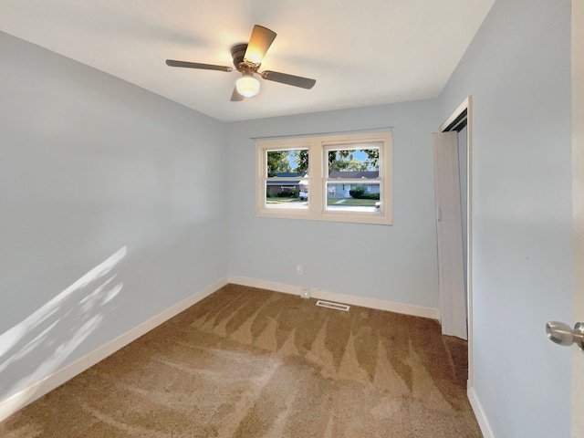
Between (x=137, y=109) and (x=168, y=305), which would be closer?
(x=137, y=109)

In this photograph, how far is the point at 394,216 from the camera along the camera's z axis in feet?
9.61

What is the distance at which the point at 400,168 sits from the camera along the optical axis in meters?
2.87

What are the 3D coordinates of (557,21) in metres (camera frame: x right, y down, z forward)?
(0.90, -0.67, 0.83)

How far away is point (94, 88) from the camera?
6.68 ft

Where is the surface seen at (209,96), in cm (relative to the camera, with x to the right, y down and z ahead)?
(-88, -131, 263)

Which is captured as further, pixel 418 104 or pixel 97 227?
pixel 418 104

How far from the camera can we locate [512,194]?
115 centimetres

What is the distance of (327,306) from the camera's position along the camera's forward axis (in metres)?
3.12

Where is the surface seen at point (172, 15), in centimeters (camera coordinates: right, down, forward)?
(-69, -118, 144)

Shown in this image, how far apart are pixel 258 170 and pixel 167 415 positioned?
2807 mm

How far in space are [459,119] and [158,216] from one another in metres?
3.04

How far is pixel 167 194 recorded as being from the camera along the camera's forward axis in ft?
9.09

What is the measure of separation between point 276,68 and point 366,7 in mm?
877

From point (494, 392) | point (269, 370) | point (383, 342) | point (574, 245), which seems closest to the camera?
point (574, 245)

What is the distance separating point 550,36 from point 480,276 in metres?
1.25

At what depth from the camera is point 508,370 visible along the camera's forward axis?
1.21 metres

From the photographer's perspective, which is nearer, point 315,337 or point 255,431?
point 255,431

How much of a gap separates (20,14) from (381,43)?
2202 millimetres

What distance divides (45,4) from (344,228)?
302 centimetres

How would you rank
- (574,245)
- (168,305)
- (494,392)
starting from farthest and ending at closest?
(168,305)
(494,392)
(574,245)

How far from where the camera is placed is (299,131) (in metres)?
3.28

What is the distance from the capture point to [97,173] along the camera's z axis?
6.84 ft
